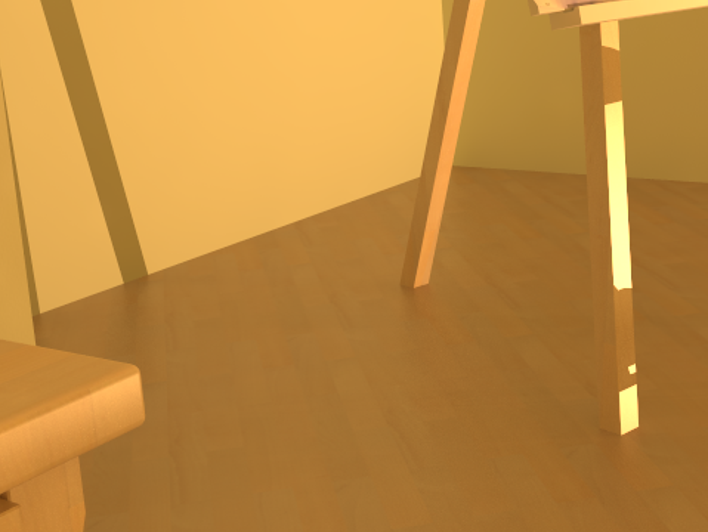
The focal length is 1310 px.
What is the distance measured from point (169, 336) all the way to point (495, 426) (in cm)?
95

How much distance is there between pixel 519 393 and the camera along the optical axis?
2.50m

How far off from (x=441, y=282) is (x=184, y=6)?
1.04 meters

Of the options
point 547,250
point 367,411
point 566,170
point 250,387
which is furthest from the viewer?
point 566,170

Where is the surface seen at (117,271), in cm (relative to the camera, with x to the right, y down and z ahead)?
(-61, 1, 347)

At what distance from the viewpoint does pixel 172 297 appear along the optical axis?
3.32 metres

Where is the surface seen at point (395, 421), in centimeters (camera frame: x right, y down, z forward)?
(8, 28, 242)

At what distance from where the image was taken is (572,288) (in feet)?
10.3

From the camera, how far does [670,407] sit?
2.37 meters

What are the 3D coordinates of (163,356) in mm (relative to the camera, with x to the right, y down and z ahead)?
(-408, 194, 2883)

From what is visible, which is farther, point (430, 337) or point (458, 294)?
point (458, 294)

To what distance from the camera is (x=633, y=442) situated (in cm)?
223

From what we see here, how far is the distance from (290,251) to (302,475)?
150cm

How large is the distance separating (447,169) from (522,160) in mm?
1481

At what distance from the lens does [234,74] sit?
3740mm

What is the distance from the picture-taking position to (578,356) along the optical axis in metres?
2.67

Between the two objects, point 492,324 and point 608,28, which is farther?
point 492,324

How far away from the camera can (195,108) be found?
3.63 m

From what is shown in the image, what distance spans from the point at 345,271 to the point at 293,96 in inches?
29.8

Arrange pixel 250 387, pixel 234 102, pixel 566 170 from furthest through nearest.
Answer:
pixel 566 170
pixel 234 102
pixel 250 387

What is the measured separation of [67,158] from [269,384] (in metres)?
0.97

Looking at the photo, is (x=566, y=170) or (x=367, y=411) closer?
(x=367, y=411)

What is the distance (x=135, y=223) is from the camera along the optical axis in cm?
350
